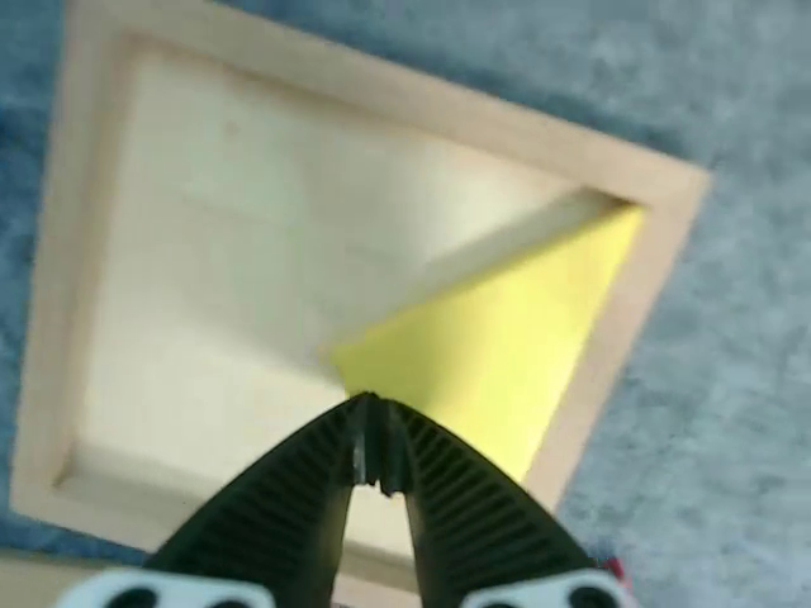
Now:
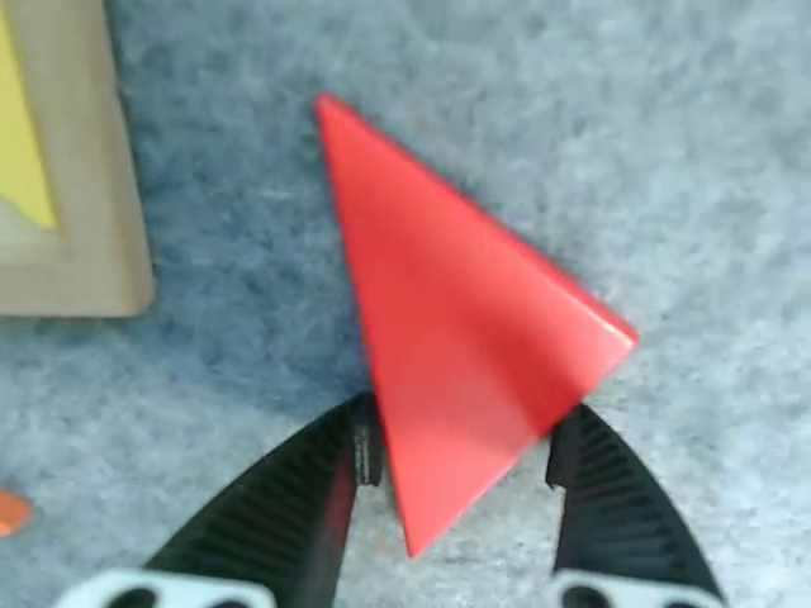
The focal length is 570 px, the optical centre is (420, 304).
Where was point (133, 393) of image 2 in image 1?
out of view
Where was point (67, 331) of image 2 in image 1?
out of view
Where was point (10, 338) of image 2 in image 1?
out of view
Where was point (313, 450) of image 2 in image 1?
on the gripper
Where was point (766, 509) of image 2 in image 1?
out of view
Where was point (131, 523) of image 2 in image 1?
out of view
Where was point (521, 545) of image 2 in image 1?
out of view
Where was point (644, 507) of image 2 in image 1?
on the gripper
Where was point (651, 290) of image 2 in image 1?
out of view
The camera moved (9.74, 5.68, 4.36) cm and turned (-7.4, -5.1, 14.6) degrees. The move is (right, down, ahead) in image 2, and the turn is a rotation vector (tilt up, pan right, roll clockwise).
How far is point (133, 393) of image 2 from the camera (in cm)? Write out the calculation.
In image 1: out of view, so can't triangulate
Depth ≈ 11.8 cm
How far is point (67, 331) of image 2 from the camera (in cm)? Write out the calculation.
In image 1: out of view, so can't triangulate
Depth ≈ 11.2 cm
